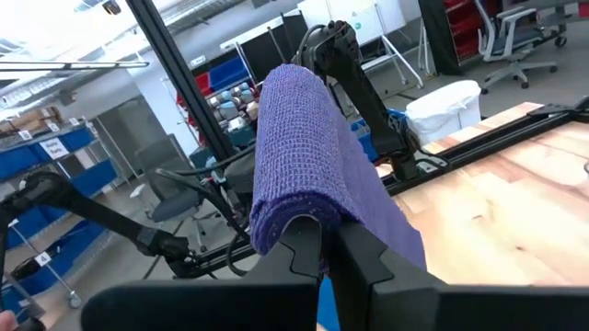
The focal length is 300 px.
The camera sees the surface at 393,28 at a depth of 4.58 m.
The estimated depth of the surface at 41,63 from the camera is 3.40 m.
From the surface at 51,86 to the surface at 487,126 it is 5.01 m.
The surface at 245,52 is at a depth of 3.82 m.
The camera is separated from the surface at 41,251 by 2.99 m.
